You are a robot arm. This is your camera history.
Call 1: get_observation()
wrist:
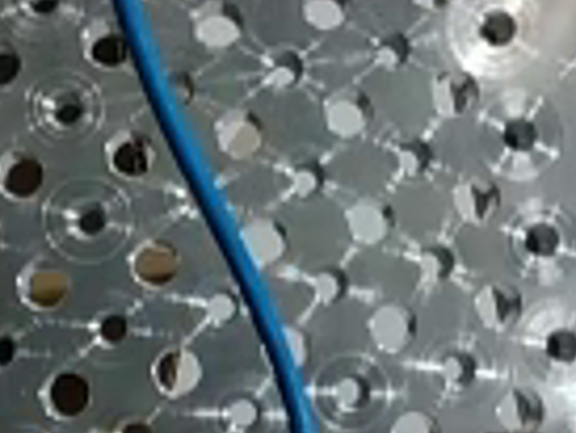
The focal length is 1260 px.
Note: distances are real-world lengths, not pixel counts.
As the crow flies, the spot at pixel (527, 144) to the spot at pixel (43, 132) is 87 mm.
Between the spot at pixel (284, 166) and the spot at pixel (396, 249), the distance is 26 mm.
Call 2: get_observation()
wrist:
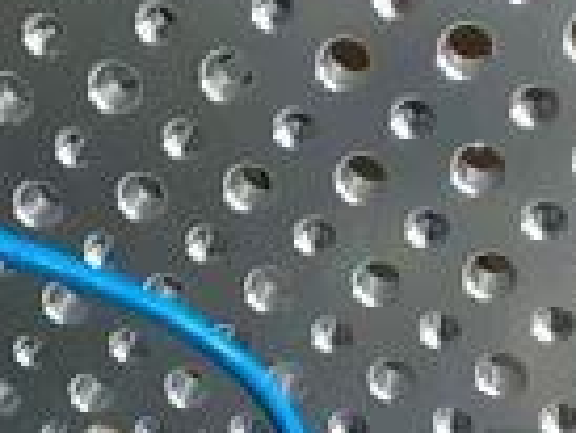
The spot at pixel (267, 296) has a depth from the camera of 234 mm.
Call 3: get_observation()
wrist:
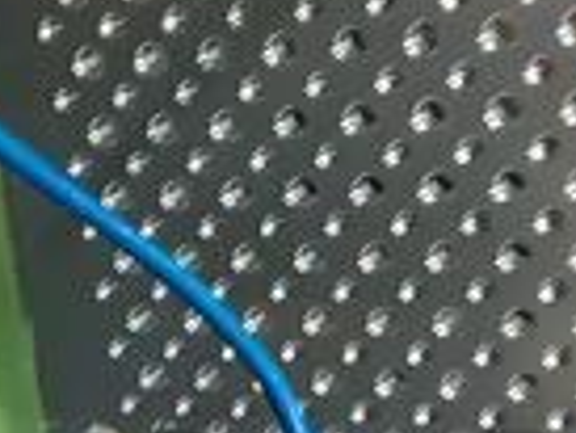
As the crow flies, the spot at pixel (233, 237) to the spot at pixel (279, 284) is 19 mm.
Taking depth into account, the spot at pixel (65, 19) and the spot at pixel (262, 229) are 82 mm apart.
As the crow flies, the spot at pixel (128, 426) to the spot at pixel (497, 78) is 171 mm.
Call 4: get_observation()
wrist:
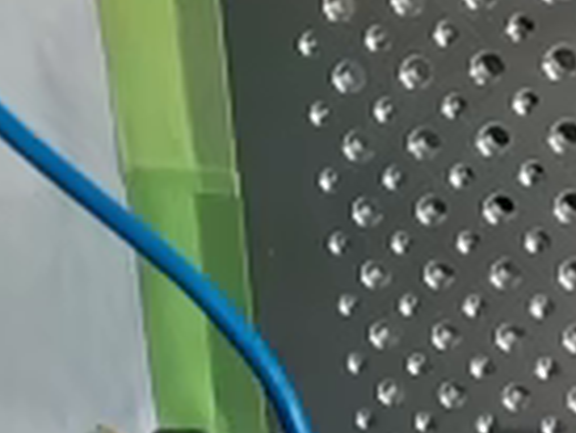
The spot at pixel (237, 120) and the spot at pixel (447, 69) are 67 mm apart.
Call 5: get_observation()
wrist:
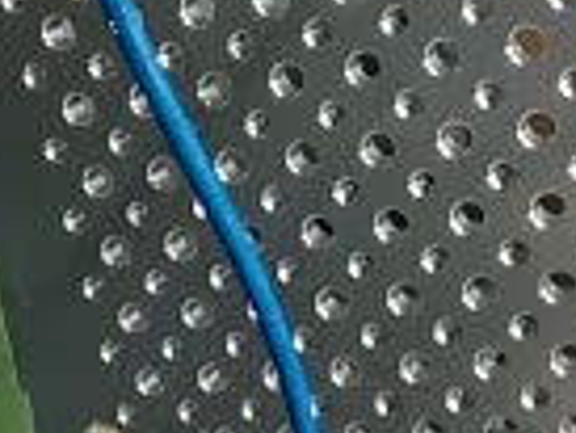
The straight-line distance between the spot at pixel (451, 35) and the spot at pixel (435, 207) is 43 mm.
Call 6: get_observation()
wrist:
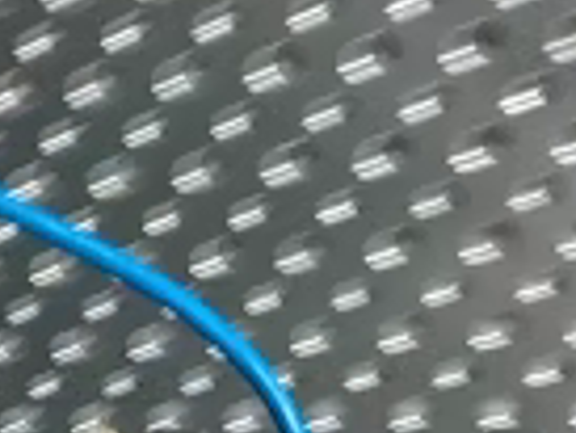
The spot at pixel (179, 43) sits 261 mm from the camera.
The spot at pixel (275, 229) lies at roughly 271 mm from the camera.
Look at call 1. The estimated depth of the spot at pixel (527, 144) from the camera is 234 mm.
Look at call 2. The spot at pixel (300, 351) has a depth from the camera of 234 mm.
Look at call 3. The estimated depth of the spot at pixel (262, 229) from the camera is 372 mm.
